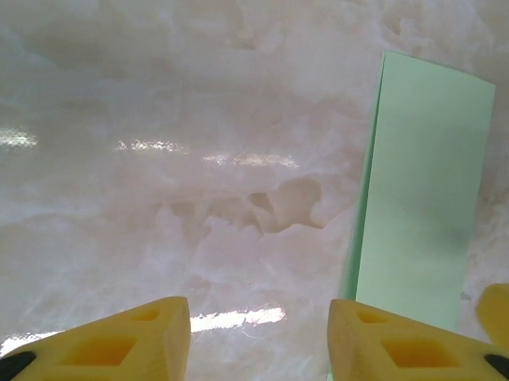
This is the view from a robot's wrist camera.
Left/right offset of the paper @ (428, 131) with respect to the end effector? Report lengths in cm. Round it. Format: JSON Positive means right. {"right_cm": 10}
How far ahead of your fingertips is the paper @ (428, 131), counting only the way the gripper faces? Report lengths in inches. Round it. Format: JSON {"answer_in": 5}
